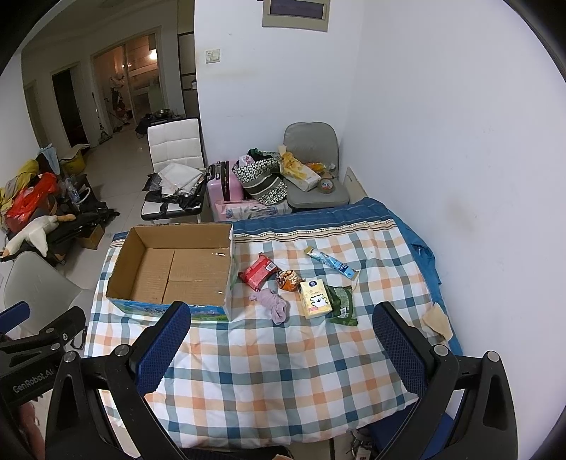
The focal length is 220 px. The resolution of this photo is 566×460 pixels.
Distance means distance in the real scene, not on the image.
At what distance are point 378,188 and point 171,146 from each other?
1334 mm

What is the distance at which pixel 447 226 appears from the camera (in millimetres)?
563

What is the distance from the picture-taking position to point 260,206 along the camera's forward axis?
1.361m

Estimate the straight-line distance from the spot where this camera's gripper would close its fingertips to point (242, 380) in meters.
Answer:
0.416

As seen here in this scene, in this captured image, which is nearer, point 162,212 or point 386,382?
point 386,382

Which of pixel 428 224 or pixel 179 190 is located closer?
pixel 428 224

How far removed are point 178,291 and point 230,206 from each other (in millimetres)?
853

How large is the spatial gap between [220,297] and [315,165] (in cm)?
115.3

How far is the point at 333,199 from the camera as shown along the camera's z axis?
1322 mm

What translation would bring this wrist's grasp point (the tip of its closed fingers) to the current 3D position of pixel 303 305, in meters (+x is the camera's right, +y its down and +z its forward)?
(0.055, 0.135, 0.408)

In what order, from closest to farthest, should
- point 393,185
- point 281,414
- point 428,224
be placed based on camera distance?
point 281,414 → point 428,224 → point 393,185

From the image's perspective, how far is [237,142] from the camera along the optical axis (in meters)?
1.375

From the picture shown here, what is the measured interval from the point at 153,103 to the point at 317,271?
179.98 inches

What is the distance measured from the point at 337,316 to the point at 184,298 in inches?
16.13

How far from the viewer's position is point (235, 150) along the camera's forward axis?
142.0 cm

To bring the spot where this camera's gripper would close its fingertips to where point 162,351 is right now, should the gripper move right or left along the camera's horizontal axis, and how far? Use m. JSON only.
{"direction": "left", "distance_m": 0.054}

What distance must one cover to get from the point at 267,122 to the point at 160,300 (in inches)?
48.71

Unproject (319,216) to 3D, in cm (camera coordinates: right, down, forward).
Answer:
(13.6, -8.2, 77.1)

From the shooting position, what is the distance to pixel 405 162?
756 mm

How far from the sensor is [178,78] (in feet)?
8.978

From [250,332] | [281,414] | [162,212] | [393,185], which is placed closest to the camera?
[281,414]

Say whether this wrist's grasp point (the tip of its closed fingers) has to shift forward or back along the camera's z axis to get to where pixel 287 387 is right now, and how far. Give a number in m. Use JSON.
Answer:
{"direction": "forward", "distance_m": 0.283}

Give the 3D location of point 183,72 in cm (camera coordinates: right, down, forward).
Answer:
(-175.7, -297.6, 272.4)

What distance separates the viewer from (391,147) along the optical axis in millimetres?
846

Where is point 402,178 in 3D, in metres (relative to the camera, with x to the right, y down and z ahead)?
(0.515, -0.260, 0.804)

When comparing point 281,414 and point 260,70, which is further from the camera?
point 260,70

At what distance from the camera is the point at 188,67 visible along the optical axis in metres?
2.684
